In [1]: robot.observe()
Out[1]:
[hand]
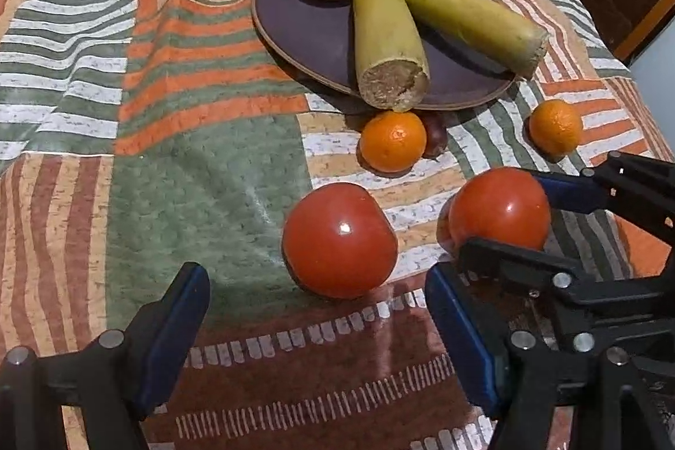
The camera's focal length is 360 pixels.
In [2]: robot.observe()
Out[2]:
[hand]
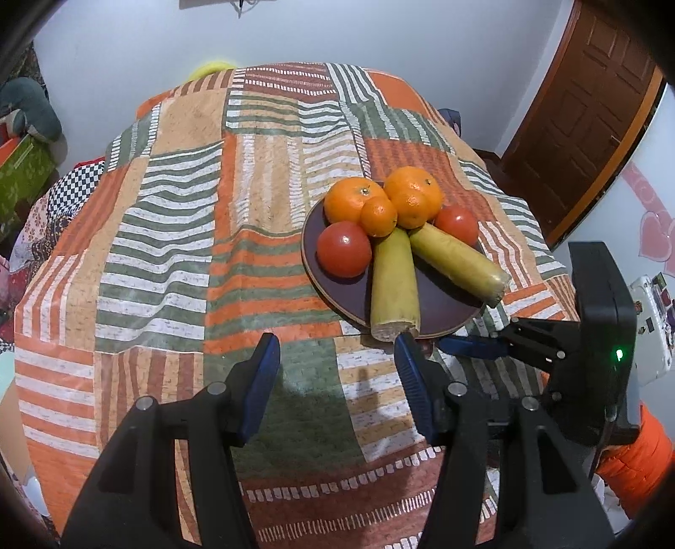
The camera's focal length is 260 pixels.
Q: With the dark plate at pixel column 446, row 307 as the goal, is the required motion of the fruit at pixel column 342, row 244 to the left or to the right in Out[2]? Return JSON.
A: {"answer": "right"}
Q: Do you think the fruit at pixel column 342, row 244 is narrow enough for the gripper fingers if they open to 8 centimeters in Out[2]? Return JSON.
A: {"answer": true}
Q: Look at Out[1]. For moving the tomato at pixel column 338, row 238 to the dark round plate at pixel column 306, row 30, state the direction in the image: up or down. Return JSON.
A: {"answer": "up"}
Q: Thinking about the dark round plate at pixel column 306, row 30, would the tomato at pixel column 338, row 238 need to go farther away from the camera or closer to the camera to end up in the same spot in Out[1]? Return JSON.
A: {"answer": "farther"}
